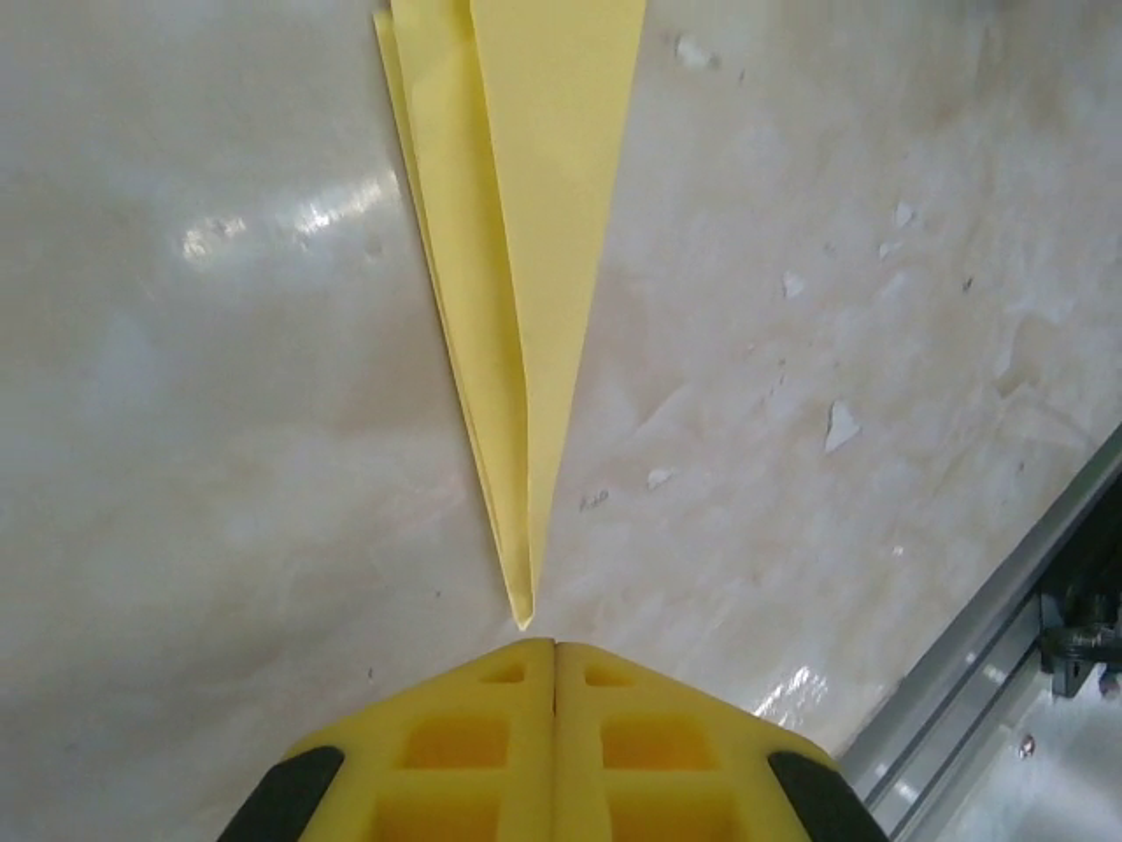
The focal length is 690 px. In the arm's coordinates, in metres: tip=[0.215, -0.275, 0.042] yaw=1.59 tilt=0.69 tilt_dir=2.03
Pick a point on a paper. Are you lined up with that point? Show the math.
Paper: at (509, 88)
Going straight down, the gripper lands at: (448, 602)
Error right in the picture ≈ 0.011 m
Error up in the picture ≈ 0.083 m
Picture right, in the arm's axes = (cos(yaw), sin(yaw)) = (cos(1.59), sin(1.59)) = (-0.019, 1.000)
Picture up, in the arm's axes = (-sin(yaw), cos(yaw)) = (-1.000, -0.019)
Move = error right × picture right + error up × picture up = 0.011 × (-0.019, 1.000) + 0.083 × (-1.000, -0.019) = (-0.083, 0.009) m
New position = tip + move = (0.215, -0.275) + (-0.083, 0.009) = (0.132, -0.266) m
Distance to move = √((-0.083)² + 0.009²) = 0.083 m
Lined up (within 0.02 m)? 0.083 ≥ 0.02, so no
